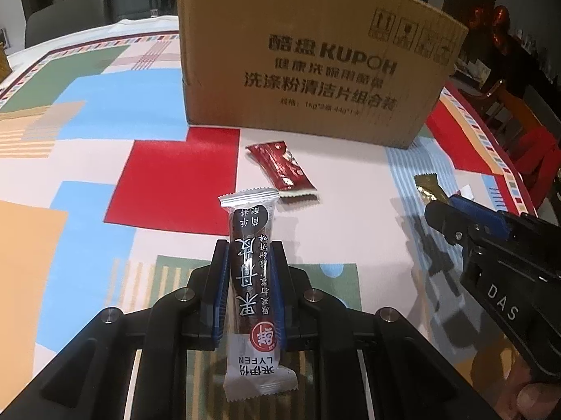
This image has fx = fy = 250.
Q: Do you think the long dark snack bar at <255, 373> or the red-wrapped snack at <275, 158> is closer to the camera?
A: The long dark snack bar.
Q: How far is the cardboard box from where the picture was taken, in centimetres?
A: Its depth is about 15.8 cm.
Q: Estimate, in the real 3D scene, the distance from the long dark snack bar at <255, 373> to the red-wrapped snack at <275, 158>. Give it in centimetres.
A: 14.3 cm
